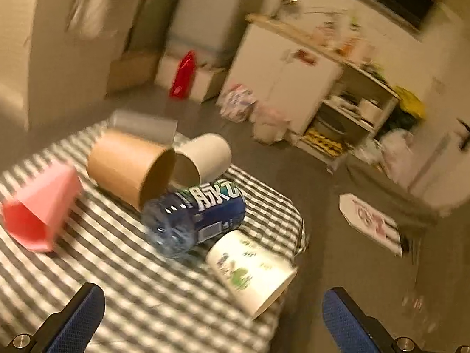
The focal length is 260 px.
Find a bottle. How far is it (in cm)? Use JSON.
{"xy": [187, 217], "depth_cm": 26.3}
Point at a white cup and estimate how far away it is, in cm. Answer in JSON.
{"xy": [253, 274], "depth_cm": 24.8}
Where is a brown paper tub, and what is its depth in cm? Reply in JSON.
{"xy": [126, 165], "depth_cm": 27.8}
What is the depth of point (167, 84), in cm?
192.1
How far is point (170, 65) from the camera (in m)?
1.820
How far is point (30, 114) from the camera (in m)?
1.027
